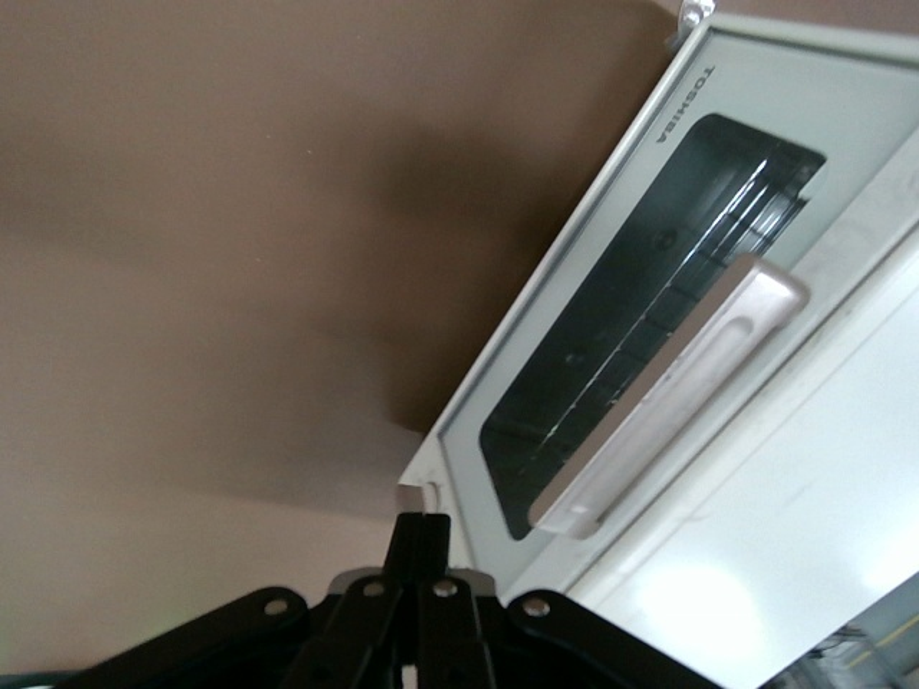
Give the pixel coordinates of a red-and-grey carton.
I can't find the red-and-grey carton in this picture.
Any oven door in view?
yes
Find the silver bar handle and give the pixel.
(675, 404)
